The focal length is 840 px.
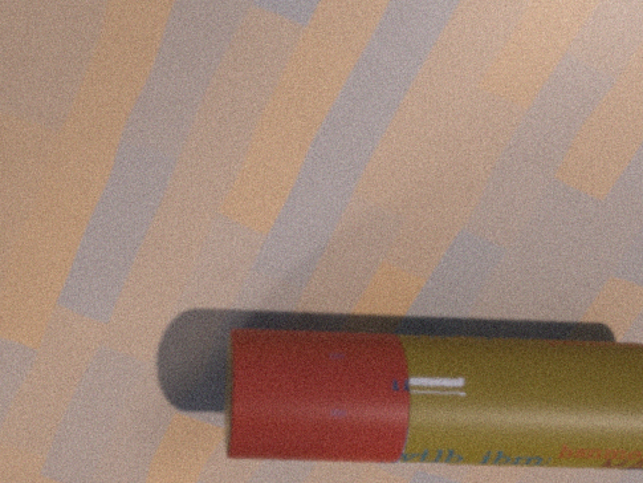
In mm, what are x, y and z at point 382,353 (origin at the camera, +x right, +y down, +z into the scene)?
(9, 18, 133)

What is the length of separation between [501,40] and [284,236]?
0.147 ft

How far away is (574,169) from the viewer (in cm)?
13.9

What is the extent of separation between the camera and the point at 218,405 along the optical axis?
14.9 centimetres

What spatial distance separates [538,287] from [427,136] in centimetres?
3.4

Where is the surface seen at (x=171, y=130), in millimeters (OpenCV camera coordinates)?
(-23, -17, 128)

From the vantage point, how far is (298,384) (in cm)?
12.8

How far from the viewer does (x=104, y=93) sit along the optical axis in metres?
0.12

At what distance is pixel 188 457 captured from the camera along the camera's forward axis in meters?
0.15

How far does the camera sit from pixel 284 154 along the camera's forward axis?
0.13 metres

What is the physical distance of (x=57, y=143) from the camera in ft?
0.41

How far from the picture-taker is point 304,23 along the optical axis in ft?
0.41

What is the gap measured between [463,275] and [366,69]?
0.130ft
